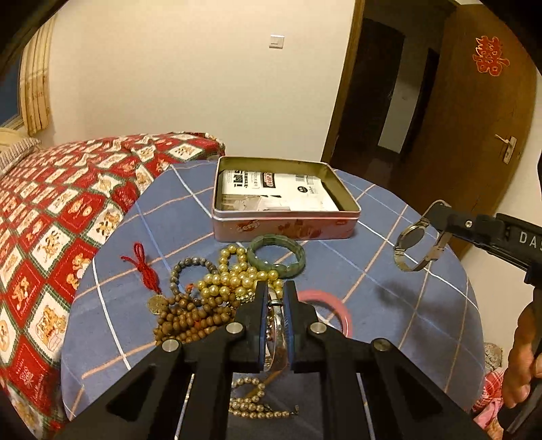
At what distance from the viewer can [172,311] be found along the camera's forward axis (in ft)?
0.551

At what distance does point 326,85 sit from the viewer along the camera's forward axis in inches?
41.79

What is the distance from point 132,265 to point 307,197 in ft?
0.956

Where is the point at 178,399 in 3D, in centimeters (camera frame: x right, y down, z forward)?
(-3.4, 5.9, 5.0)

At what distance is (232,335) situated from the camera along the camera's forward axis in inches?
3.04

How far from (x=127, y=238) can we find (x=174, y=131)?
1495 millimetres

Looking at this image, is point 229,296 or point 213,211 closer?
point 229,296

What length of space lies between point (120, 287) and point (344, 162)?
7.822ft

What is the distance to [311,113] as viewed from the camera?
1211mm

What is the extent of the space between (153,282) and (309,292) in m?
0.168

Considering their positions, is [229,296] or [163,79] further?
[163,79]

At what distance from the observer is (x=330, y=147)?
4.485ft

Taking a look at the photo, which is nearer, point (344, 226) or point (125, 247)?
point (125, 247)

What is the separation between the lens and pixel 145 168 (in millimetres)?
359

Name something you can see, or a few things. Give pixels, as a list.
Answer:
- silver bangle [277,333]

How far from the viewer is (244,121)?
50.88 inches

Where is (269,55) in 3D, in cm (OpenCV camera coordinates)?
(-2.5, -112.3, 96.2)

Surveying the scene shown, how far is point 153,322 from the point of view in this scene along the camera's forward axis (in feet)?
0.545
